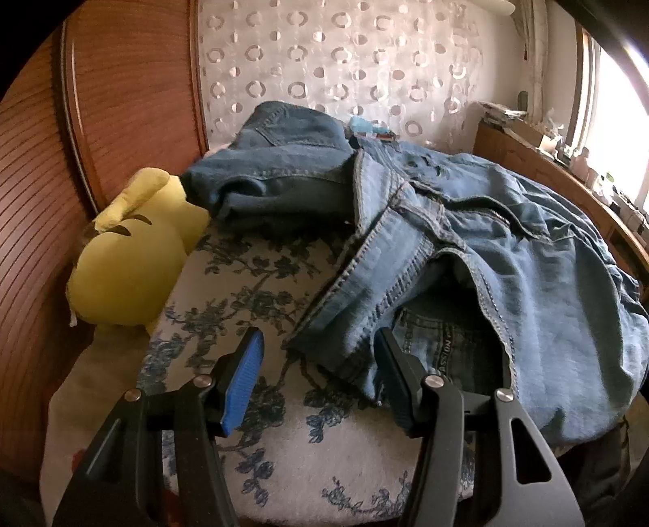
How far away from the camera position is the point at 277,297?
0.534 feet

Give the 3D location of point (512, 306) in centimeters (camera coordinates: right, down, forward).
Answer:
(12.8, 2.3, 12.8)

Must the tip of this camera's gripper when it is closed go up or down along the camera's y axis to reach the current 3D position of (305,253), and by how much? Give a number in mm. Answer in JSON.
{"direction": "up", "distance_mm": 49}

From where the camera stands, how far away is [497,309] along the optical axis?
12.4 centimetres

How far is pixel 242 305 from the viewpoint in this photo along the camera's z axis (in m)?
0.16

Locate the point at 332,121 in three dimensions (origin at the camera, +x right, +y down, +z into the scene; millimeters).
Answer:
(20, -210, 306)

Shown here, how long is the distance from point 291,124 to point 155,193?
293 mm

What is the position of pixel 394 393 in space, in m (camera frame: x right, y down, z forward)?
(0.027, 0.042, 0.077)

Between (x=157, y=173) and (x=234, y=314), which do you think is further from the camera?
(x=157, y=173)

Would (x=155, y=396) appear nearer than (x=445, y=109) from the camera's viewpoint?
Yes

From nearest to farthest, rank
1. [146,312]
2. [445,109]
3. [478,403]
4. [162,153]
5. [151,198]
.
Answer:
[478,403] → [146,312] → [151,198] → [162,153] → [445,109]

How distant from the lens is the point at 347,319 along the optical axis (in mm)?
115

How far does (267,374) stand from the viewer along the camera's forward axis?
12.5 cm

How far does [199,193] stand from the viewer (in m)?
0.18

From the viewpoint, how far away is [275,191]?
187 mm

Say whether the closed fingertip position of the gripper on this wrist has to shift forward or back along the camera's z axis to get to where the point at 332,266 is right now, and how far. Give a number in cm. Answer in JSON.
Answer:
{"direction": "forward", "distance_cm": 5.4}

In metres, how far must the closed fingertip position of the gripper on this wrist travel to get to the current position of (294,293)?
0.04

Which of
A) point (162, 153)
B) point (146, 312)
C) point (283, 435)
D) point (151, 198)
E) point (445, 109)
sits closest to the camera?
point (283, 435)

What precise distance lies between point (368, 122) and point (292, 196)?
74.95 inches

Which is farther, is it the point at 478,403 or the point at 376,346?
the point at 376,346

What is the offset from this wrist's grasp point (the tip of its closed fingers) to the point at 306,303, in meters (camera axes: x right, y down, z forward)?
(-0.007, -0.015, 0.030)

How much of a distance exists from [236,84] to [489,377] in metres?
2.14

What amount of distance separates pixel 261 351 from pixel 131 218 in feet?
1.27

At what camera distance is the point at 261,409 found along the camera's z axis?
0.11 metres

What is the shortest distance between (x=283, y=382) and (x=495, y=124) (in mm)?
2308

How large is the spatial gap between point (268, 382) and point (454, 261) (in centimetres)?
12.9

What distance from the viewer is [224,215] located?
0.18m
